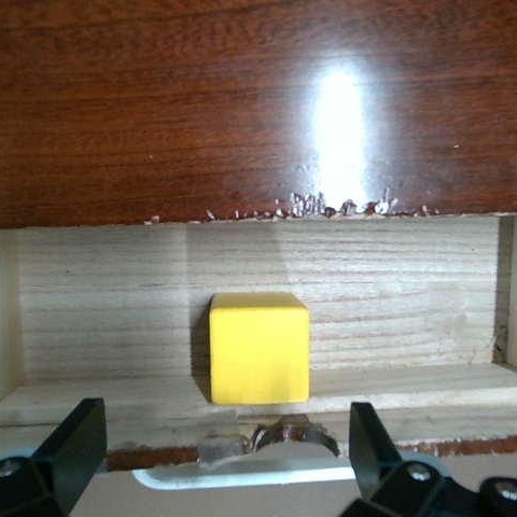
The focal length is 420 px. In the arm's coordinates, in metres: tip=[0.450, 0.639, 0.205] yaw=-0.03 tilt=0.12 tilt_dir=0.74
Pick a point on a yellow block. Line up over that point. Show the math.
Yellow block: pixel (260, 329)
Spot straight below the gripper: (229, 376)
Error right in the image: about 0.015 m
Error up in the image: about 0.023 m
Image right, in the arm's axes = (cos(yaw), sin(yaw)) = (cos(-0.03), sin(-0.03)) = (1.000, -0.030)
Image up, in the arm's axes = (-sin(yaw), cos(yaw)) = (0.030, 1.000)
Move = error right * image right + error up * image up = 0.015 * (1.000, -0.030) + 0.023 * (0.030, 1.000) = (0.016, 0.023) m
Target = tip + move = (0.450, 0.639) + (0.016, 0.023) = (0.466, 0.662) m
Length of the move = sqrt(0.016^2 + 0.023^2) = 0.028 m
Lined up to begin with (within 0.02 m)? 0.028 >= 0.02, so no
